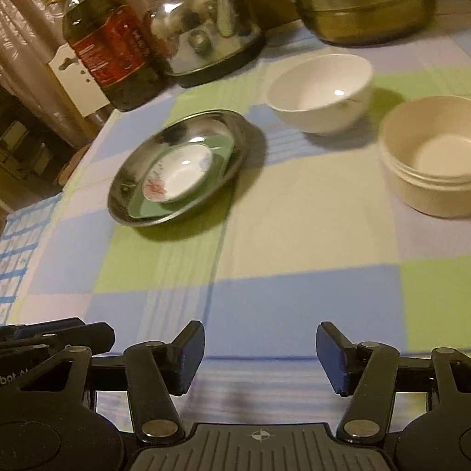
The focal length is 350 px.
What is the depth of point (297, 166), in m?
0.374
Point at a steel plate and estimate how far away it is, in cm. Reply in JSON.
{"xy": [132, 195], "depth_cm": 45.6}
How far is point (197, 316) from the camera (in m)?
0.315
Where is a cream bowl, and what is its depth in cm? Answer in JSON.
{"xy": [443, 159], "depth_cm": 29.8}
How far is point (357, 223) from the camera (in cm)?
29.9
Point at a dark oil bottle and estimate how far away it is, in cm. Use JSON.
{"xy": [109, 53], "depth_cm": 58.7}
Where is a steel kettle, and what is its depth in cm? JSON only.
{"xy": [206, 30], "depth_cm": 54.0}
